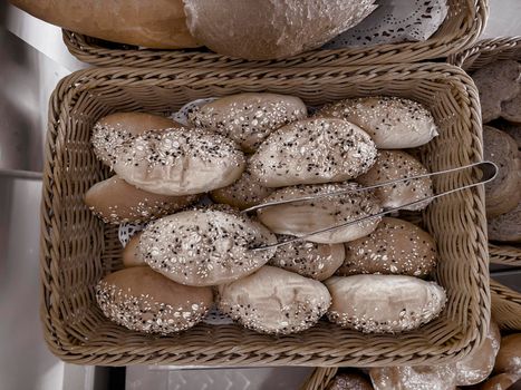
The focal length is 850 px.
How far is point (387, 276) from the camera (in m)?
0.77
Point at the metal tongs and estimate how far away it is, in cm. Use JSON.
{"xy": [482, 179], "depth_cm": 74.2}
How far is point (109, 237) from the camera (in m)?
0.84
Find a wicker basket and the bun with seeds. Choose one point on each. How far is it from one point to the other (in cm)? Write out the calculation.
Wicker basket: at (239, 344), depth ~ 75.6 cm
Bun with seeds: at (205, 246), depth ~ 73.1 cm
Offset across the image ~ 9.3 cm
Depth offset = 75.6 - 73.1 = 2.5 cm
Total distance = sqrt(offset across the image**2 + depth offset**2) = sqrt(9.3**2 + 2.5**2) = 9.6 cm
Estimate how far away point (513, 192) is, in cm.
88.8
